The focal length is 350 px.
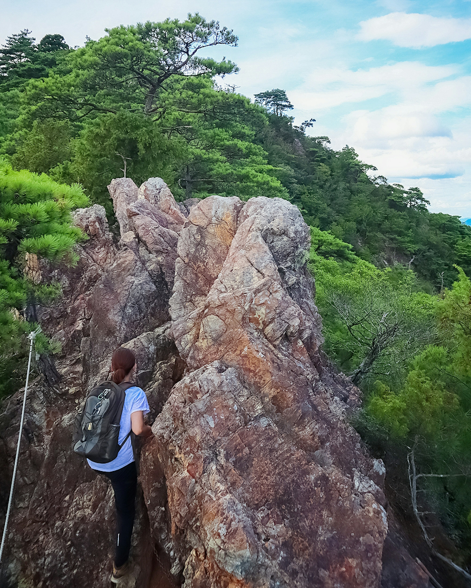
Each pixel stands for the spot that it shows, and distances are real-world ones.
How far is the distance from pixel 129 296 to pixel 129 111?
39.6ft

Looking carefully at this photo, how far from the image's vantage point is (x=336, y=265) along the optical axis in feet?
52.0

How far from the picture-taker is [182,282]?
6737 mm

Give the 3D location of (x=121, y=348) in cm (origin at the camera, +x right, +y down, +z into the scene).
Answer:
(-130, 62, 395)

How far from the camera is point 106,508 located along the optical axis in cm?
501

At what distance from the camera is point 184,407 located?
15.6 ft

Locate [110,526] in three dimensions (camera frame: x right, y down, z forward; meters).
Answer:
(-1.75, 3.26, 4.88)

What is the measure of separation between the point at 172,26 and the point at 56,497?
18.1 metres

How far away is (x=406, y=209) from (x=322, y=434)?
41.6 m

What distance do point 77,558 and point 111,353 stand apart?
307 centimetres

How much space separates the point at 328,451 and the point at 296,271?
3.31 metres

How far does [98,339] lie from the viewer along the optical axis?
6.76m

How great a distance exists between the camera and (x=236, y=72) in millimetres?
16650

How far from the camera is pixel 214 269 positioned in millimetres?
6911

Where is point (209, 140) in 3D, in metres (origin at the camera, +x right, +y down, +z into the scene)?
(-1.30, -7.67, 17.21)

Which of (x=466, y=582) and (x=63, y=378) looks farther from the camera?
(x=63, y=378)

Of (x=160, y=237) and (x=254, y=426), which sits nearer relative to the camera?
(x=254, y=426)

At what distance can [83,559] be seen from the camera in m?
4.72

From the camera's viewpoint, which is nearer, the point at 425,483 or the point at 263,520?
the point at 263,520

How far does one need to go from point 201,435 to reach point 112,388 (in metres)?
1.43

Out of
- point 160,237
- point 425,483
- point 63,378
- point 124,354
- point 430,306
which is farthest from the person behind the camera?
point 430,306

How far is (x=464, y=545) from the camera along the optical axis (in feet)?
16.7

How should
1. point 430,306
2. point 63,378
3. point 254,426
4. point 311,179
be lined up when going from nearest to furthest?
point 254,426
point 63,378
point 430,306
point 311,179
